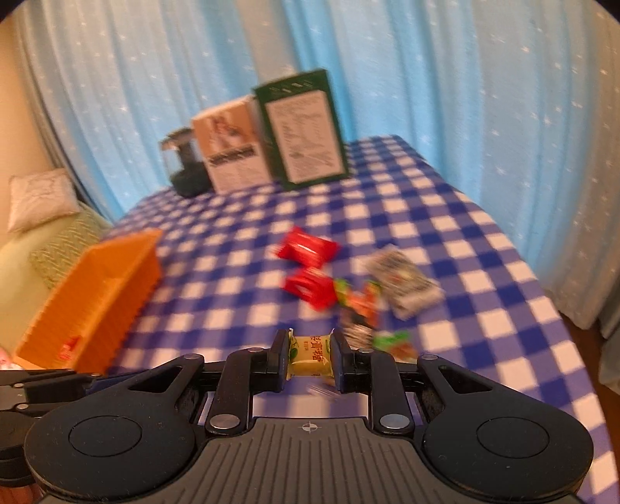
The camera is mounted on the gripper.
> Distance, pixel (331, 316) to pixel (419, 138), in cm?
About 65.7 cm.
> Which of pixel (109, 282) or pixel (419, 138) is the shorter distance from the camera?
Pixel (109, 282).
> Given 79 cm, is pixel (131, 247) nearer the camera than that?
Yes.
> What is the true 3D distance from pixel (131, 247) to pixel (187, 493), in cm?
About 46.2 cm.
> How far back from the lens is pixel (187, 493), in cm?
About 3.5 cm.
